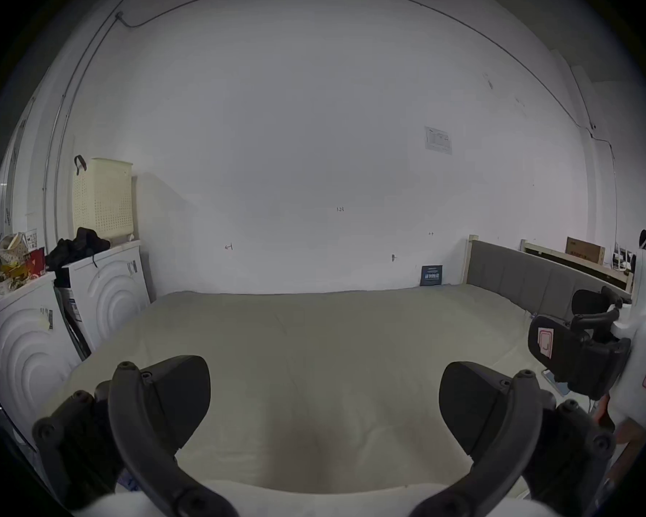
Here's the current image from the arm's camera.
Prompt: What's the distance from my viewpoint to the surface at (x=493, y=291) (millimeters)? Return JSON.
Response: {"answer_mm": 945}

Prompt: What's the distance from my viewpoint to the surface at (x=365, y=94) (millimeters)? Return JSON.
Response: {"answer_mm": 977}

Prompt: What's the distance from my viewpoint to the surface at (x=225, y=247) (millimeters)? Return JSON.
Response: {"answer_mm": 1109}

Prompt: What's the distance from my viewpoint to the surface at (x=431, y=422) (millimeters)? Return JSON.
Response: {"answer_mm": 332}

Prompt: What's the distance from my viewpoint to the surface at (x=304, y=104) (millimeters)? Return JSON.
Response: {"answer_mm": 969}

